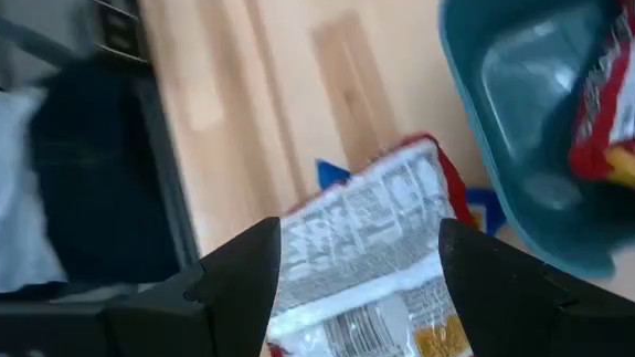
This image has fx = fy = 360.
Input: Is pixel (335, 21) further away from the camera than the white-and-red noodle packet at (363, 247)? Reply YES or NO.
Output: YES
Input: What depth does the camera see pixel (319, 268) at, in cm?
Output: 19.7
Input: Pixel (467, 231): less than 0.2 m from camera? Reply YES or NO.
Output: YES
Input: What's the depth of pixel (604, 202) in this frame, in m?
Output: 0.195
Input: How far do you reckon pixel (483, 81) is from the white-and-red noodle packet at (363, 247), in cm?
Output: 13.4
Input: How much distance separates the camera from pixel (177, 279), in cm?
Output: 6.9
